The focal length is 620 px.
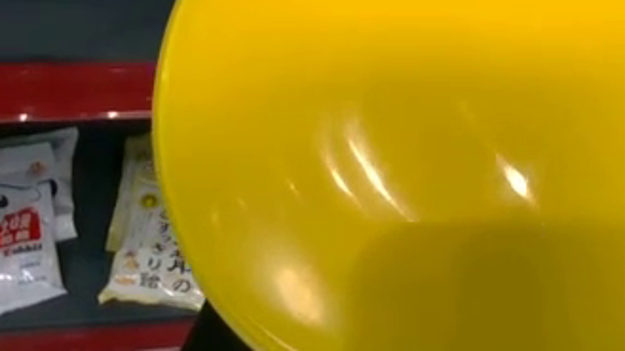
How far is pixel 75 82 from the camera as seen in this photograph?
1.443 feet

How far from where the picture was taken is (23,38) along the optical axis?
17.76 inches

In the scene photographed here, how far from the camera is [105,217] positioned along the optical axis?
841 mm

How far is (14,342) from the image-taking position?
0.762 metres

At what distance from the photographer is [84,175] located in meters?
0.873

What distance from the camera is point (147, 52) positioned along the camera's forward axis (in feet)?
1.446

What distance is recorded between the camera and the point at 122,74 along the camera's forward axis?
1.437ft

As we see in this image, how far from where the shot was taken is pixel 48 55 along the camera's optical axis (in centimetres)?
44.0

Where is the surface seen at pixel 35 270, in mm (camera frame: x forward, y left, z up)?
(775, 332, -115)

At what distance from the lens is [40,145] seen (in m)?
0.838
